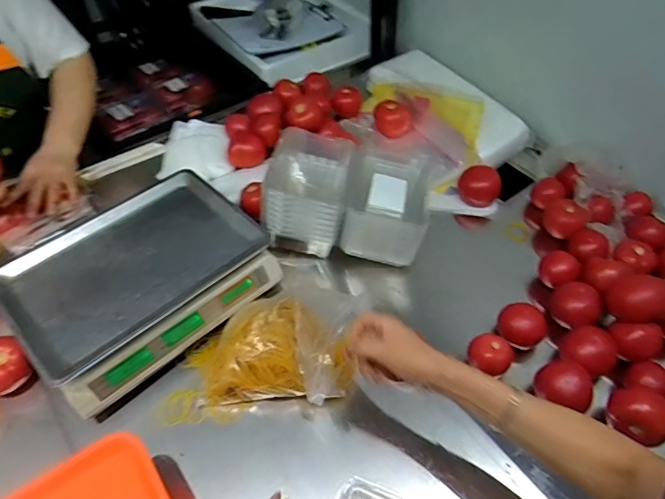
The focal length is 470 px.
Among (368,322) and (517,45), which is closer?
(368,322)

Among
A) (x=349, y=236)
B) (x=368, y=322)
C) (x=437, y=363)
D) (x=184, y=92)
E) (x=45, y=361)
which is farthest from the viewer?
(x=184, y=92)

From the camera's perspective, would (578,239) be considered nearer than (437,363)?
No

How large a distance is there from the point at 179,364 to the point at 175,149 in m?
0.50

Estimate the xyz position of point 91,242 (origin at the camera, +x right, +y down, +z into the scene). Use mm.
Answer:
(-357, -10, 733)

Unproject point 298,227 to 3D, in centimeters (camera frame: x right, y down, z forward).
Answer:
(-5.6, -3.7, 79.8)

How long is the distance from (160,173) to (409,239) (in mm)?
564

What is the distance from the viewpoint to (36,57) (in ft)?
3.05

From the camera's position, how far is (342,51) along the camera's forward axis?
1347mm

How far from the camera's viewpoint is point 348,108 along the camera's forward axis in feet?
3.68

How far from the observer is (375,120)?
3.521ft

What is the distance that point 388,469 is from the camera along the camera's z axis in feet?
2.40

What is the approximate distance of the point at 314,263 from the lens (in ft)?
2.89

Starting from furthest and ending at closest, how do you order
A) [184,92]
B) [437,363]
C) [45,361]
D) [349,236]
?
[184,92] → [349,236] → [45,361] → [437,363]

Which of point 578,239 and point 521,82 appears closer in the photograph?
point 578,239

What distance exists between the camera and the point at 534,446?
0.47m

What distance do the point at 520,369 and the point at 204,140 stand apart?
78.4 cm

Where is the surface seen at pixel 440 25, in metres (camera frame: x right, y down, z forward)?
(0.249, -0.514, 1.067)

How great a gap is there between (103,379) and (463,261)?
26.99 inches

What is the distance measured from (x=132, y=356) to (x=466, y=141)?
2.366 feet

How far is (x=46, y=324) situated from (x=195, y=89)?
87.8cm

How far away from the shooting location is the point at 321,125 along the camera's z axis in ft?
3.28

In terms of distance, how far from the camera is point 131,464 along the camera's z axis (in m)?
0.52
